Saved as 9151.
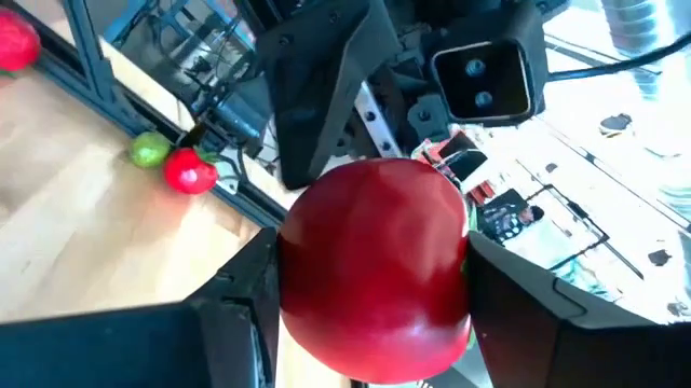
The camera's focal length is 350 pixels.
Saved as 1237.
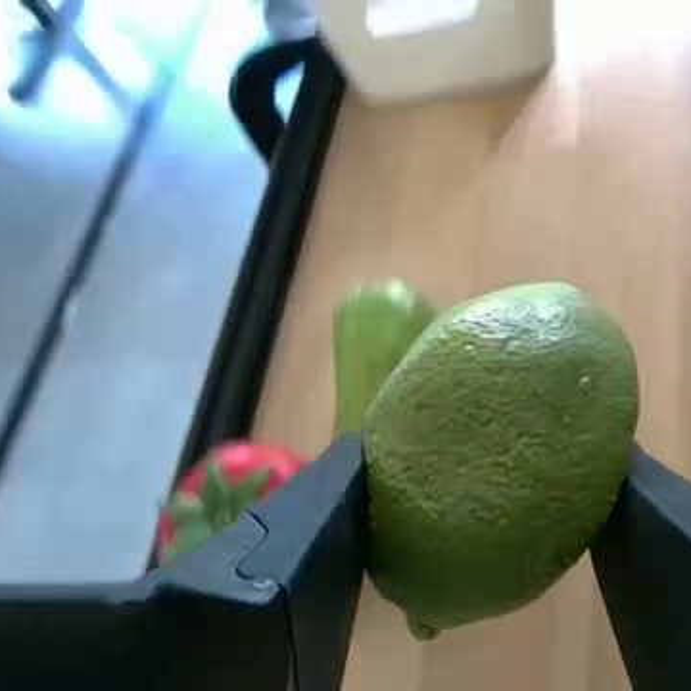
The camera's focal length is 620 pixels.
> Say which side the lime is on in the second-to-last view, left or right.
Left
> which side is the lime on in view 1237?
Right
